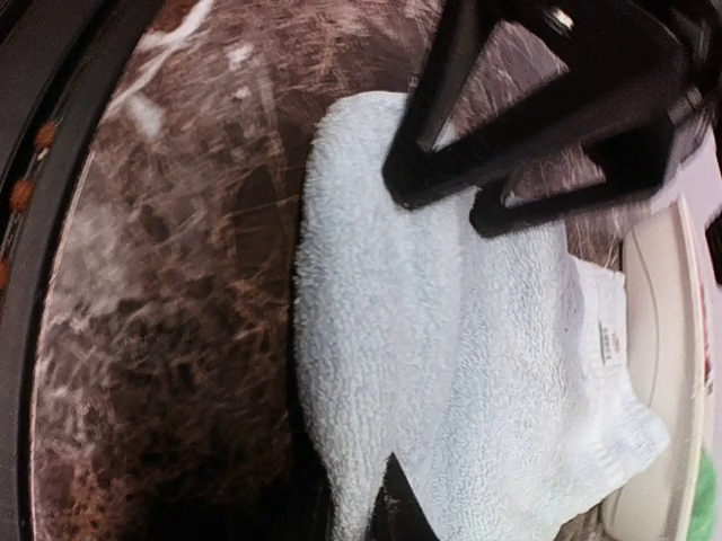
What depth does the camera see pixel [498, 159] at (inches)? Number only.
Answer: 3.1
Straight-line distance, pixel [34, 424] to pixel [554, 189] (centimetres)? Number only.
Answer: 29.1
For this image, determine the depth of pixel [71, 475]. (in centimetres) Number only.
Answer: 6.5
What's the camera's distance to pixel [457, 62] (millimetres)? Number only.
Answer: 87
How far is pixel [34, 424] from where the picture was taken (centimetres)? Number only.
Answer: 6.3
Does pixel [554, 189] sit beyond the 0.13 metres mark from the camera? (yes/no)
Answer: yes
